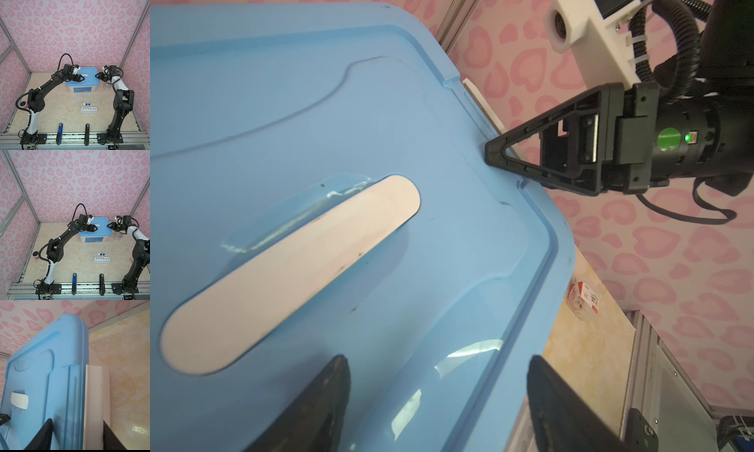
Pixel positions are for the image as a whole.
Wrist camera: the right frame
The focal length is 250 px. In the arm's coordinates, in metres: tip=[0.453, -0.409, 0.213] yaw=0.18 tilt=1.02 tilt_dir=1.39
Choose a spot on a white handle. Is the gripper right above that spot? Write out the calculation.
White handle: pixel (291, 274)
Spot straight below the gripper: (407, 369)
Offset right in the picture ~ -0.053 m
Offset up in the picture ~ 0.032 m
Picture right, in the arm's axes = (cos(yaw), sin(yaw)) = (cos(0.18), sin(0.18)) = (0.984, 0.179)
Picture up, in the arm's axes = (-sin(yaw), cos(yaw)) = (-0.179, 0.984)
Move = offset right * picture right + offset up * picture up = -0.053 * (0.984, 0.179) + 0.032 * (-0.179, 0.984) = (-0.058, 0.022) m
Target = tip + move = (0.453, -0.409) + (-0.058, 0.022) = (0.395, -0.387) m
Distance to move = sqrt((-0.058)**2 + 0.022**2) = 0.062 m
Lined up (within 0.02 m)? 0.062 >= 0.02, so no
